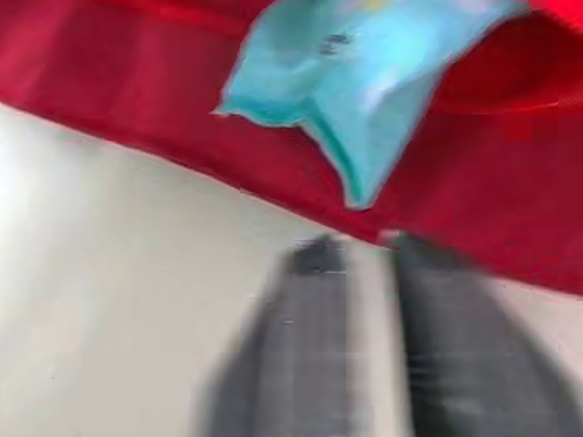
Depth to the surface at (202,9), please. 171 millimetres
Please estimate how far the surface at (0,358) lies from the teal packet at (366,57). 114 millimetres
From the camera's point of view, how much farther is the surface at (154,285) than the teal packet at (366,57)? 41 millimetres
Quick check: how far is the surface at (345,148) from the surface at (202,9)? 78 millimetres
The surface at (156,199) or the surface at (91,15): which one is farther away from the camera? the surface at (91,15)
